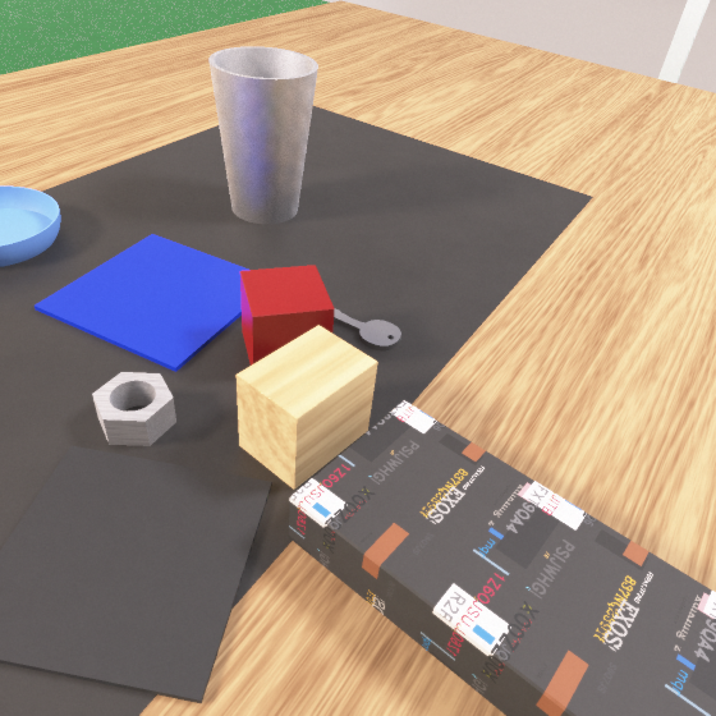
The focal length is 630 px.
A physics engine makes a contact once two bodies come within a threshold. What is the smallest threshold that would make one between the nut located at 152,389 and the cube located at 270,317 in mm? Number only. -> 46
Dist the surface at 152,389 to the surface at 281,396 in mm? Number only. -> 78
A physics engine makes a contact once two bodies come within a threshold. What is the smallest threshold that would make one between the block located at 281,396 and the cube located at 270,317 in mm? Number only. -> 17
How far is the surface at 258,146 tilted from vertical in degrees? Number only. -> 6
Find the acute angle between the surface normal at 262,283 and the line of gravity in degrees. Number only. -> 0
